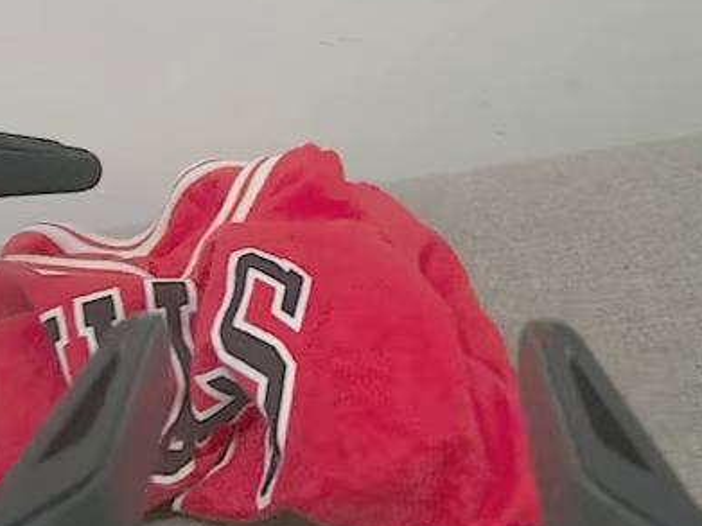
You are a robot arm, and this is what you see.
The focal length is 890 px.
Quick check: how far is point (526, 268) from point (115, 15)? Answer in cm. No need to be exact.
Point (115, 15) lies at a distance from point (526, 268) of about 40 centimetres.
Of point (526, 268) and point (115, 15), which is a longer way from the camera?
In this photo, of point (526, 268) and point (115, 15), the more distant one is point (115, 15).
How far does point (568, 27) sit from point (422, 349)? Answer in cm. No need to be exact.
As the crow flies, point (422, 349) to point (568, 27) is 44 centimetres.
In three-dimensional space, how far apart are point (153, 56) and point (480, 122)? Answer in cm. No need to be exact.
Straight-line distance, point (153, 56) to point (480, 122): 24 centimetres.
How far is point (568, 27) from where the picture was taken? Answer in cm. No need to be exact.
Along the camera's viewing axis, point (568, 27) is 60 centimetres out.
what is distance of point (480, 122) to the camera
Answer in cm. No need to be exact.
Point (480, 122) lies at roughly 64 centimetres from the camera.
What distance separates point (153, 56) from the camera? Answer in cm. No need to be exact.
The camera sees point (153, 56) at a depth of 62 centimetres.
So how much further back is point (90, 9) than point (422, 349), then? Answer in cm. No need to be exact.
The depth gap between point (422, 349) and the farther point (90, 9) is 38 centimetres.
